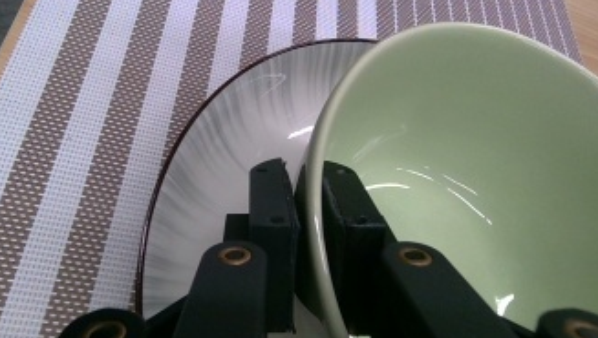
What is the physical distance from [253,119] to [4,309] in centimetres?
9.6

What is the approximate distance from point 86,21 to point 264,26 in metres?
0.076

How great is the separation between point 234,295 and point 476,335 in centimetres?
3.4

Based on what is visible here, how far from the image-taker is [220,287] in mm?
62

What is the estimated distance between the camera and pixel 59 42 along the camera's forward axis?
14.3cm

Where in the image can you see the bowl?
(483,172)

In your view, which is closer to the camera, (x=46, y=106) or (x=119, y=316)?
(x=119, y=316)

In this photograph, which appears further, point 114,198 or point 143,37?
point 143,37

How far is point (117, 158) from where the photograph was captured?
0.135m

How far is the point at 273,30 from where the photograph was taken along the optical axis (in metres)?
0.185

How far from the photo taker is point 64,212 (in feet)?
0.400

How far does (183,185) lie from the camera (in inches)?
4.55

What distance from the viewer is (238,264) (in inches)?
2.69

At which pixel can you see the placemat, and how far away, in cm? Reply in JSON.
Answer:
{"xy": [86, 136], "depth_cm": 13.4}

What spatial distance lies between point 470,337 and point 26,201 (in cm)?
12.7

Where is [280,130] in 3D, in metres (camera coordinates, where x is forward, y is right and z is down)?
(0.151, -0.007, -0.015)

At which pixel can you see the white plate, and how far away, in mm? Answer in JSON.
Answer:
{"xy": [233, 145], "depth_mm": 136}

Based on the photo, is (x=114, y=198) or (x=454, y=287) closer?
(x=454, y=287)

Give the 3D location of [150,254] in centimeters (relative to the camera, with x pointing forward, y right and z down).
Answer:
(9.9, -3.8, 2.2)

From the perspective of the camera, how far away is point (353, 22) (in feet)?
0.676
